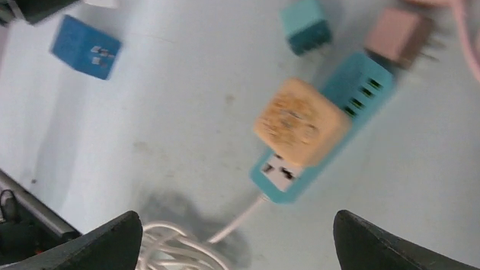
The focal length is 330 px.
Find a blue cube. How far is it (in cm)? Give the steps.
Position in the image: (85, 48)
Edges: (75, 69), (95, 29)
Size in the image = √((95 - 75)² + (69 - 29)²) = 45 px
True size ≈ 5.9 cm
Depth = focal length · true size / size in the image = 330 · 5.9 / 45 = 43.3 cm
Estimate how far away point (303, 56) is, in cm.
34.8
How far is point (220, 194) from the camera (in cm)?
39.2
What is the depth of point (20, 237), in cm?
50.4
